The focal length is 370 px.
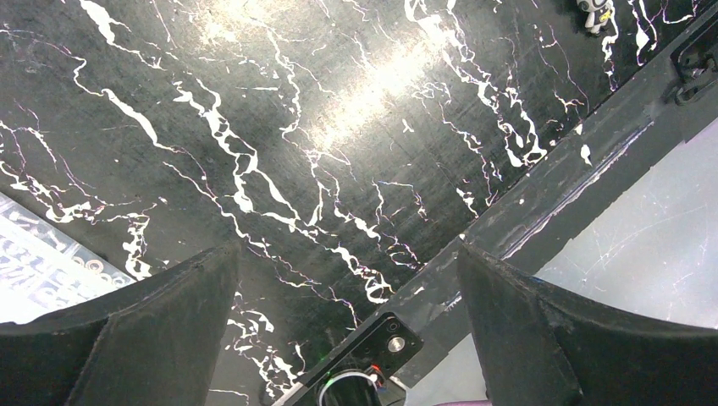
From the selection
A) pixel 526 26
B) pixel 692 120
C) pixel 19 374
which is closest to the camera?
pixel 19 374

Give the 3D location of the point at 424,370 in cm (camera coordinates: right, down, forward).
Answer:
(8.9, 20.3, 44.9)

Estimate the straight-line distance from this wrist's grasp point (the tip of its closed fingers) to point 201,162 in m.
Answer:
0.197

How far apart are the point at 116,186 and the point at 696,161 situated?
25.32 inches

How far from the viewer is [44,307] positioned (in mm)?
283

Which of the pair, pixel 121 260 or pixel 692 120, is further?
pixel 692 120

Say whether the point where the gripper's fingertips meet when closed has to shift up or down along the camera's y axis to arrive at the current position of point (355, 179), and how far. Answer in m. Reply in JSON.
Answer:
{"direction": "up", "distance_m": 0.042}

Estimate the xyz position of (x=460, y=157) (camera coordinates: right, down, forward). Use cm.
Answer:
(10.6, -4.8, 36.1)

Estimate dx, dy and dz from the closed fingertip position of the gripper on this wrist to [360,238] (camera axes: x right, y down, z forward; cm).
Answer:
(1.0, 1.4, 21.1)

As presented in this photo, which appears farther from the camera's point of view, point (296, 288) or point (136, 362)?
point (296, 288)

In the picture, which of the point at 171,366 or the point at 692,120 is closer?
the point at 171,366

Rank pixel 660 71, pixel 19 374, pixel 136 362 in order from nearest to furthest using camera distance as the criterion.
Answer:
pixel 19 374 < pixel 136 362 < pixel 660 71

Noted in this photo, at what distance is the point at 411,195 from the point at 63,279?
29.9 centimetres

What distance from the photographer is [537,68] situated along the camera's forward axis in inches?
13.81

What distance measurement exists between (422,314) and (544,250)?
166mm

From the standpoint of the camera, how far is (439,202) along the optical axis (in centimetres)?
37.2

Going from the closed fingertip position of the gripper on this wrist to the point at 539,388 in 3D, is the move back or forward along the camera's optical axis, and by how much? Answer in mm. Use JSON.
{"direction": "back", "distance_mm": 65}

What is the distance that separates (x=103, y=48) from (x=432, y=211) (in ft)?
1.002

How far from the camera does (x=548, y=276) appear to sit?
0.451 metres

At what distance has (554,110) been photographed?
37.2 cm

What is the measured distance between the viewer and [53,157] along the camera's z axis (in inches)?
10.53

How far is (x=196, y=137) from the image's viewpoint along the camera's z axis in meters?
0.289

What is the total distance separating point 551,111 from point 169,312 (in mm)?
395

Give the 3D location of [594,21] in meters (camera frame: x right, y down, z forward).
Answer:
(0.227, -0.173, 0.338)

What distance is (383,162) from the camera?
1.117 ft

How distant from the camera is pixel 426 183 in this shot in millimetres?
360

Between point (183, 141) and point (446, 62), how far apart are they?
233 millimetres
